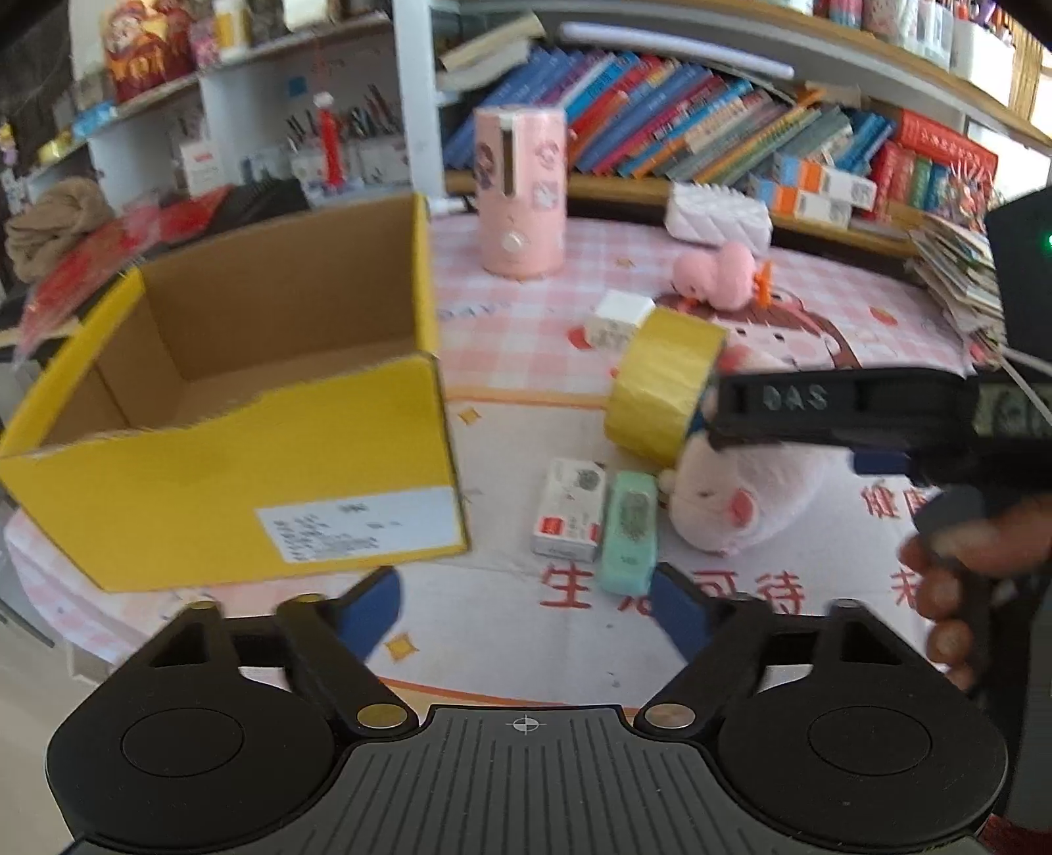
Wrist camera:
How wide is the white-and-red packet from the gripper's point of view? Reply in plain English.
Just about 3.3 cm.
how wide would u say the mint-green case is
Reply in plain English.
About 2.6 cm across.
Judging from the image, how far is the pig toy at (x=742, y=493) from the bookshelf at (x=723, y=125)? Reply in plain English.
Somewhere around 58.6 cm.
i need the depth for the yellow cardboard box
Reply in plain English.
It's roughly 17.9 cm from the lens.
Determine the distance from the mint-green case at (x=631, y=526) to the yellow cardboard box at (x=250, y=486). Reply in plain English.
17.3 cm
